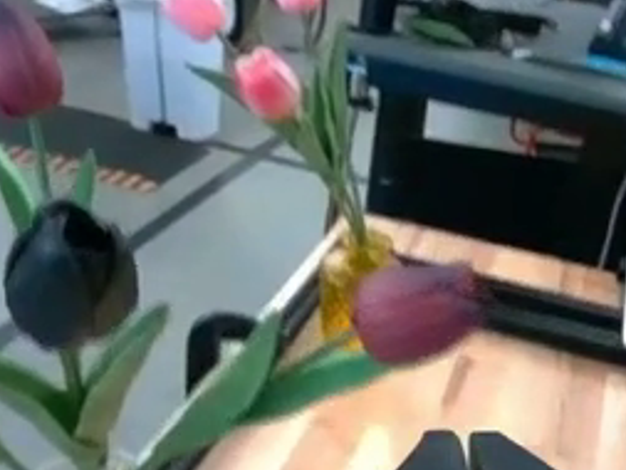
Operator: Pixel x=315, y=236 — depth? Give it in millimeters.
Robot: 2777 millimeters
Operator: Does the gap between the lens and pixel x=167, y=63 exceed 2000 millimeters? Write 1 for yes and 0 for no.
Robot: 1
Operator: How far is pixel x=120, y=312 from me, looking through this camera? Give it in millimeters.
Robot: 214 millimeters
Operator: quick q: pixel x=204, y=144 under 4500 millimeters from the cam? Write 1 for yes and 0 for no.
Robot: 1
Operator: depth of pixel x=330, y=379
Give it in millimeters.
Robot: 287 millimeters
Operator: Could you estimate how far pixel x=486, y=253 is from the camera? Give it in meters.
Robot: 0.867 meters
